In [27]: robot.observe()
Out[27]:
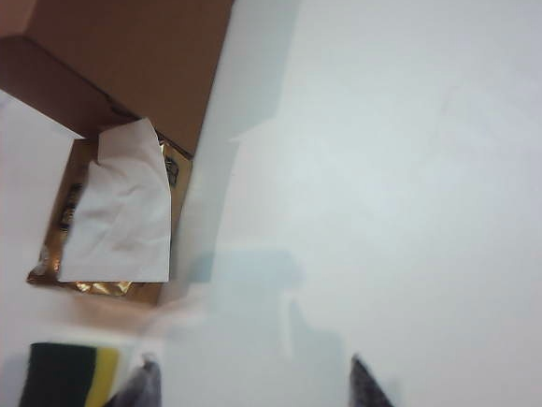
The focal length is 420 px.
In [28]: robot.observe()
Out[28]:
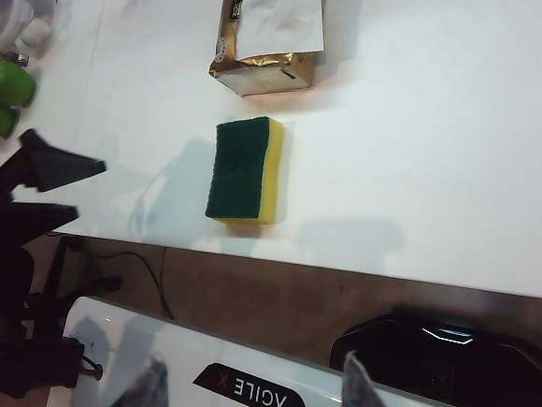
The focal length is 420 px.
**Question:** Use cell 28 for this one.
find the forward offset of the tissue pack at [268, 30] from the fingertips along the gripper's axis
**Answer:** Approx. 0.360m.

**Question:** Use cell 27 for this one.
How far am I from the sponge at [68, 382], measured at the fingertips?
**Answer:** My estimate: 0.317m.

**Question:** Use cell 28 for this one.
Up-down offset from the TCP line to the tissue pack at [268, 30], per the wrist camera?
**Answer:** Looks like 0.006m up.

